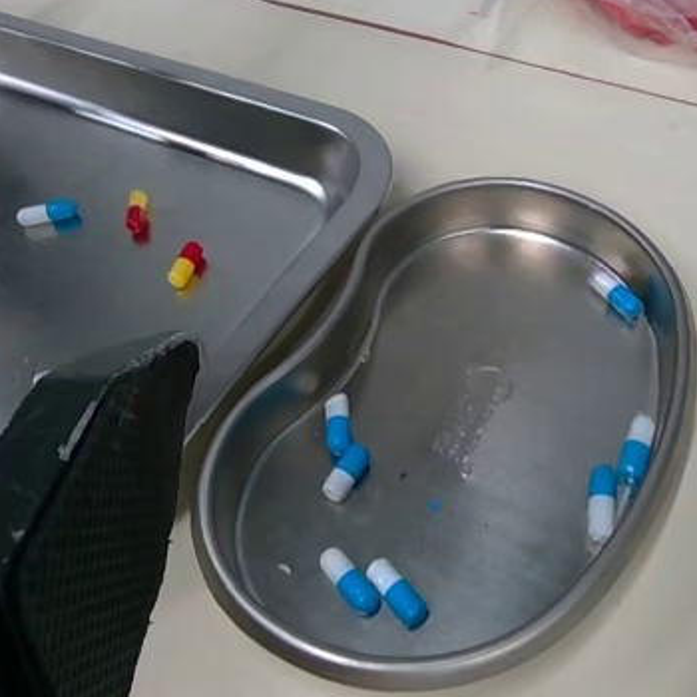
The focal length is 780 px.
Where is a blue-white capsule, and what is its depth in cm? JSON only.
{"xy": [604, 279], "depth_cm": 26.5}
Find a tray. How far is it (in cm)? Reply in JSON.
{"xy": [494, 383], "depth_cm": 24.7}
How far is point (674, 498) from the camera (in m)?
0.22
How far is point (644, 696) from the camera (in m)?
0.18
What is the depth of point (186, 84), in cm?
34.1
